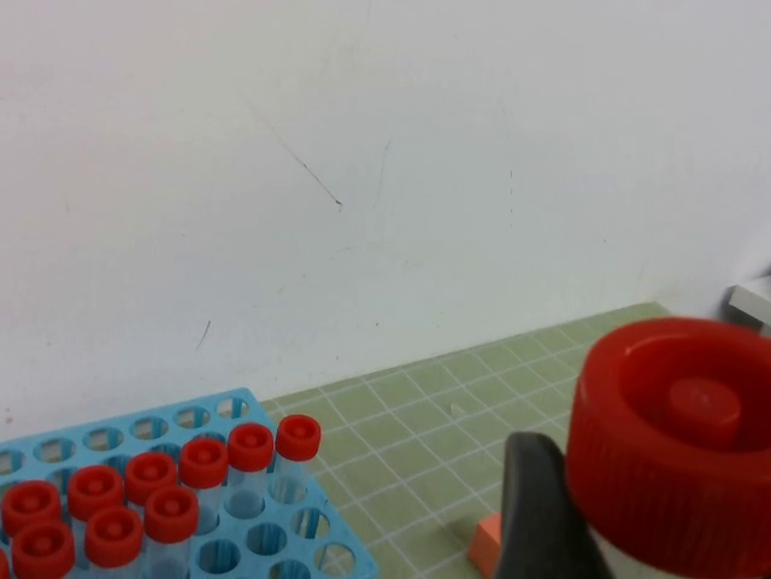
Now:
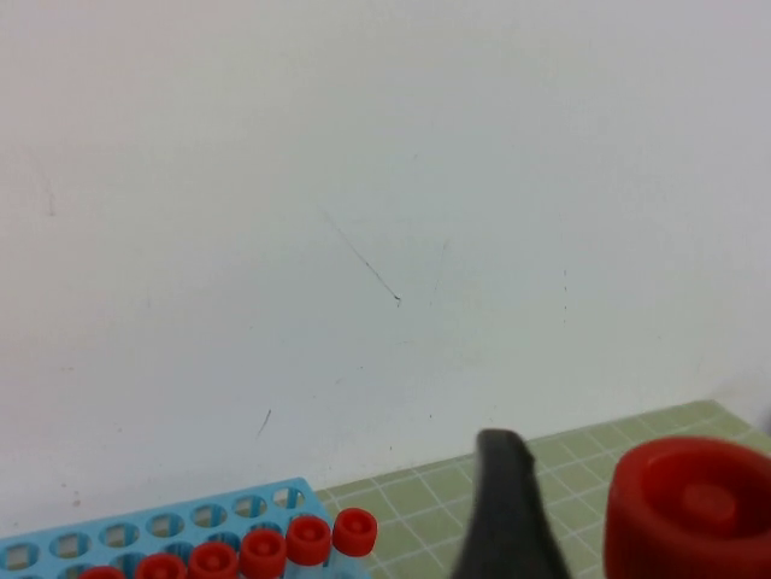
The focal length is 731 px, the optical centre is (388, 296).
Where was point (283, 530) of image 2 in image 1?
[226, 438]
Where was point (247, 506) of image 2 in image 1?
[190, 417]
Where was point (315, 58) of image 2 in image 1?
out of view
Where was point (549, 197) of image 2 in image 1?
[495, 94]
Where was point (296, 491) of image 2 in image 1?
[241, 401]
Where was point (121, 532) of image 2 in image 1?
[57, 448]
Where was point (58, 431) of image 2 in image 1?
out of view
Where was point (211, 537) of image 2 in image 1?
[152, 448]
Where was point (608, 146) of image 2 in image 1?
[555, 39]
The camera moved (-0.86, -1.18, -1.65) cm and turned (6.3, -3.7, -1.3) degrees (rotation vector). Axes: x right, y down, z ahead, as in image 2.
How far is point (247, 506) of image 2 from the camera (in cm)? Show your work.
Match in image 1: (190, 417)
Lens distortion: small
With the camera's turn undone = (190, 417) rotated by (-6.3, 3.7, 1.3) degrees = (232, 495)
Disparity in x = 232 - 247 = -15 px
Pixels from centre = 232 - 388 = -156 px
Depth = (focal length × move right - pixels from centre × move ahead) / disparity = (731 × (-0.86) - (-156) × (-1.65)) / (-15) = (-628.66 - 257.4) / (-15) = -886.06 / (-15) = 59.1 cm
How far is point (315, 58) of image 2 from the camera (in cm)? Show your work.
Match in image 1: out of view, so can't triangulate
Depth by eye ≈ 49.3 cm
